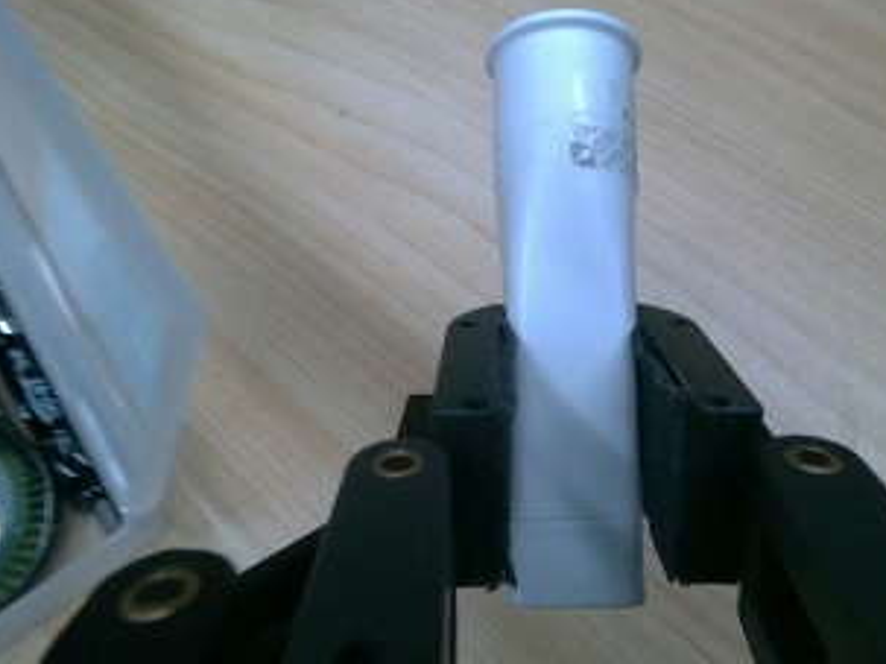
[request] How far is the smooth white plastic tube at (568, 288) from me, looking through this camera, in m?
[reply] 0.094 m
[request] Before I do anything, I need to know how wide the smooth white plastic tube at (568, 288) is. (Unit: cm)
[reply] 1.9 cm
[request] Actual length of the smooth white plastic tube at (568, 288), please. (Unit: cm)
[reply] 8.8 cm
